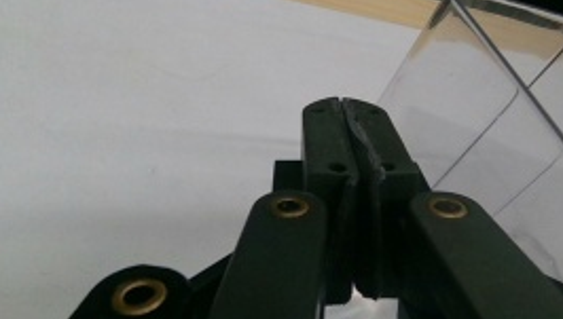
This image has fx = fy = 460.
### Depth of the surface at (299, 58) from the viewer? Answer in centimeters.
The surface at (299, 58) sits about 23.9 centimeters away.

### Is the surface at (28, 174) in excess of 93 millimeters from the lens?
yes

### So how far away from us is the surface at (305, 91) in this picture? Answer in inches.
Around 8.8 inches.

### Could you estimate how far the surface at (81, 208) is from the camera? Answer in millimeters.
Maybe 148 millimeters.

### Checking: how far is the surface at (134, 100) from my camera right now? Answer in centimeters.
I'd say 18.5 centimeters.

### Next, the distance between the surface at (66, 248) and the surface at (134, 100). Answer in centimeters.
Looks like 6.7 centimeters.

